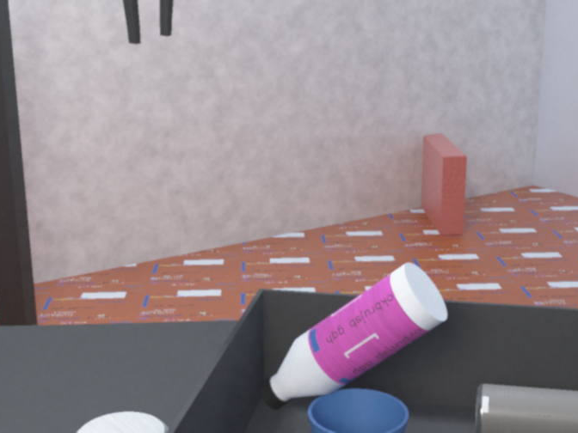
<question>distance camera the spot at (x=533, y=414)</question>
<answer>Estimated at 85.9 cm.</answer>
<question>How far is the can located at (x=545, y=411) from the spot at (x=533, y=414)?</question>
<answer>Roughly 1.2 cm.</answer>
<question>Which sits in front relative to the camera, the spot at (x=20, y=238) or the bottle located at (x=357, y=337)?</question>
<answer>the bottle located at (x=357, y=337)</answer>
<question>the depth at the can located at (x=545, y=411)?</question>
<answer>I'd estimate 85.8 cm.</answer>
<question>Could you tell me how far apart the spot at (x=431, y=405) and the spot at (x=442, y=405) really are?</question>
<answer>~1.2 cm</answer>
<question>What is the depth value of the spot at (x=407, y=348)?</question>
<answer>Maybe 95.2 cm.</answer>
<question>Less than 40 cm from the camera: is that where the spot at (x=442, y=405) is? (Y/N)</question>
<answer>N</answer>
